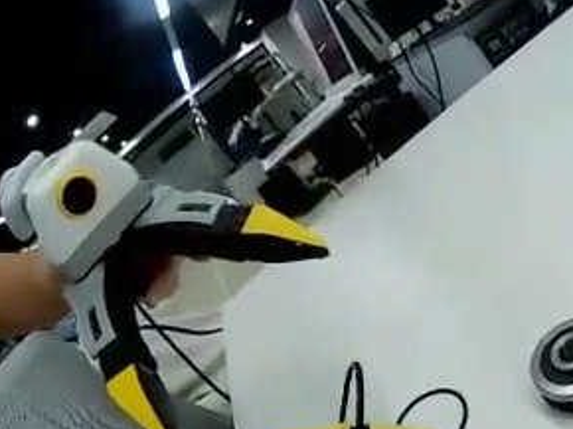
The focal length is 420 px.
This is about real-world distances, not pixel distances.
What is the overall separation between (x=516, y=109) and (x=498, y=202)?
0.201 meters

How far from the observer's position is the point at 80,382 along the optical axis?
281mm

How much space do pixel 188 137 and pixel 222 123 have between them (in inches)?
38.64

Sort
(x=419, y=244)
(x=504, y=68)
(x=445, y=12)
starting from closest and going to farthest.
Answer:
(x=419, y=244), (x=504, y=68), (x=445, y=12)

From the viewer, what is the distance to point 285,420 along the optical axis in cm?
27.7

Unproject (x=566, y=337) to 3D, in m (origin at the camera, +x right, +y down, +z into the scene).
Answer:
(0.118, 0.053, 0.144)

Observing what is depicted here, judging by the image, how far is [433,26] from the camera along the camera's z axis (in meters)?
2.353

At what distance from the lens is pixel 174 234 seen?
0.811 ft

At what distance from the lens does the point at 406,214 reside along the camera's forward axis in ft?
1.397

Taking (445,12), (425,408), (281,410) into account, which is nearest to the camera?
(425,408)

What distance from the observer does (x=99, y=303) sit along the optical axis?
0.223 metres

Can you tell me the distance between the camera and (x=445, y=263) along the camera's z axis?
299 mm

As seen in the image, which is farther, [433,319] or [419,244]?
[419,244]

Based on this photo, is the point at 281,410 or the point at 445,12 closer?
the point at 281,410

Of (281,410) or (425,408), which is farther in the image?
(281,410)

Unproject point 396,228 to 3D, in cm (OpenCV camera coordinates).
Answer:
(11.1, 1.4, 41.6)

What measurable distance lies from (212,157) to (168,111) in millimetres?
752

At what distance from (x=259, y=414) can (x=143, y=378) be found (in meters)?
0.155

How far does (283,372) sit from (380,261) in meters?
0.135

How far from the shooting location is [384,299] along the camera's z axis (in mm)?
321

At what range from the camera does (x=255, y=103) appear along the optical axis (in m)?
3.718

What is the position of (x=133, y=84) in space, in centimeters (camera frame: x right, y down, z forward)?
(-176.5, -146.1, 436.6)

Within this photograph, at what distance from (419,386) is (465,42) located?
6.489ft
